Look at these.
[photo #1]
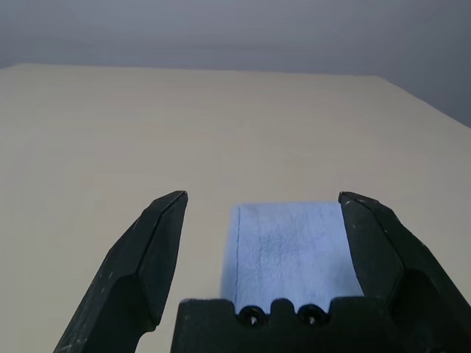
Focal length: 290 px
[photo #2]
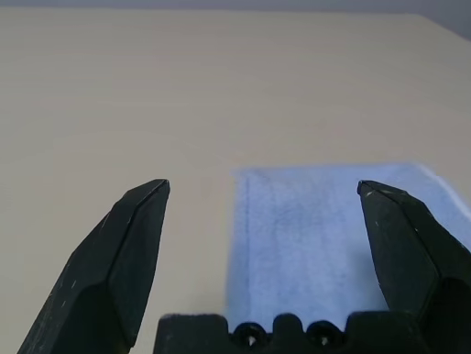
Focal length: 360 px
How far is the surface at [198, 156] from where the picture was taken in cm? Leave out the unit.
32.5
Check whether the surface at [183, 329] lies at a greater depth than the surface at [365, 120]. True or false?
false
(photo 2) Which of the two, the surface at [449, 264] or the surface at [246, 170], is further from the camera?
surface at [246, 170]
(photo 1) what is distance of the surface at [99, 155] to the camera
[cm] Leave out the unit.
39.1
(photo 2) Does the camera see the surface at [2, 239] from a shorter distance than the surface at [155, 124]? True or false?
true
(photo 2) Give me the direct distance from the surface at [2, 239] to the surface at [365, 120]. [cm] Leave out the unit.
34.5
